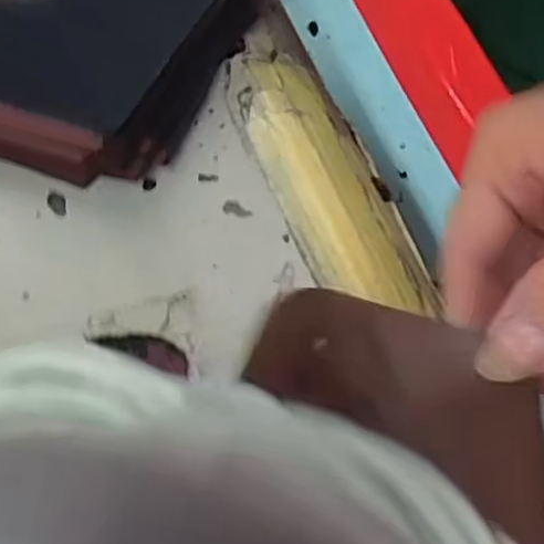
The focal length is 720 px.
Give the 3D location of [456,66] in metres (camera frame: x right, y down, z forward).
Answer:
(0.118, -0.132, 0.460)

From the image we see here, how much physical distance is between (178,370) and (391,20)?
1.029 feet

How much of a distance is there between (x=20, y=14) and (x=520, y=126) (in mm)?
187

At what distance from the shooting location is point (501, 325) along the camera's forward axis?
0.20m

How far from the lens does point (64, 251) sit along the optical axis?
26.7 centimetres

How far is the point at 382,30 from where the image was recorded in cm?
46.5

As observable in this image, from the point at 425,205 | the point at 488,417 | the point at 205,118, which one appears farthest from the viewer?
the point at 425,205

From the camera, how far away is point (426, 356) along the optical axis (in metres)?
0.23

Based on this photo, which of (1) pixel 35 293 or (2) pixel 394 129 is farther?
(2) pixel 394 129

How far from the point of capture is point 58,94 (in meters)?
0.26

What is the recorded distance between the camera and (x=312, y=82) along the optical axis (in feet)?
1.00

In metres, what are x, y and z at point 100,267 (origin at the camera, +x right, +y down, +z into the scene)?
(-0.064, -0.002, 0.266)

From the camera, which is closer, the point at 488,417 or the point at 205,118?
the point at 488,417

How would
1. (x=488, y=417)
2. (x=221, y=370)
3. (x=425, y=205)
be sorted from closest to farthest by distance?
(x=488, y=417) < (x=221, y=370) < (x=425, y=205)

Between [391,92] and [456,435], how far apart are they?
0.892ft

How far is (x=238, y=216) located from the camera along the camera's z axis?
27.1 cm

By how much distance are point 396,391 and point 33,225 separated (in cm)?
14.6

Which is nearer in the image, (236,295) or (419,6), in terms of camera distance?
(236,295)

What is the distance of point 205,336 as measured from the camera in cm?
25.7

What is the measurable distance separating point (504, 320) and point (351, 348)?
2.05 inches

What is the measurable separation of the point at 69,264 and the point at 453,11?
0.33 metres

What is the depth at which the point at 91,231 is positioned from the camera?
0.885 ft

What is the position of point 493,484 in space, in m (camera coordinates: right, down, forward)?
(0.067, 0.065, 0.228)
